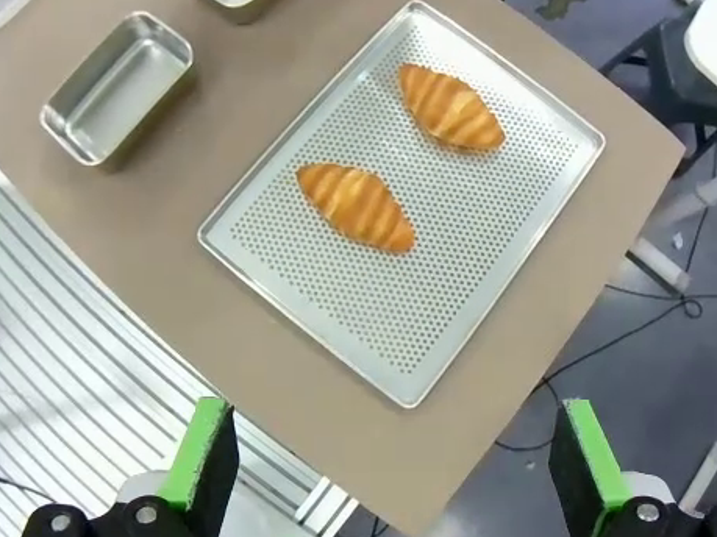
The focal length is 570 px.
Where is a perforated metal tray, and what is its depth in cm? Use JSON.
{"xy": [397, 316], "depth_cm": 61.4}
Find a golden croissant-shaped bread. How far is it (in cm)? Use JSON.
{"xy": [352, 197], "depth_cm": 58.7}
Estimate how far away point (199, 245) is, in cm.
61.4
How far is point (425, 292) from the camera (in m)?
0.62
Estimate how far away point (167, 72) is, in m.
0.65
